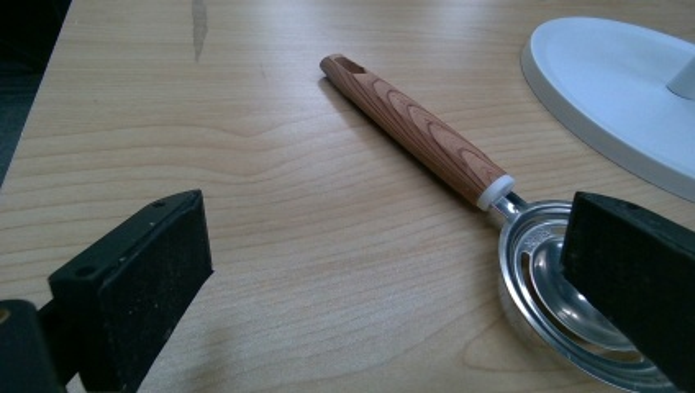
Any idea how wide the handle at (428, 138) is? Answer in cm. No need to be exact. 2
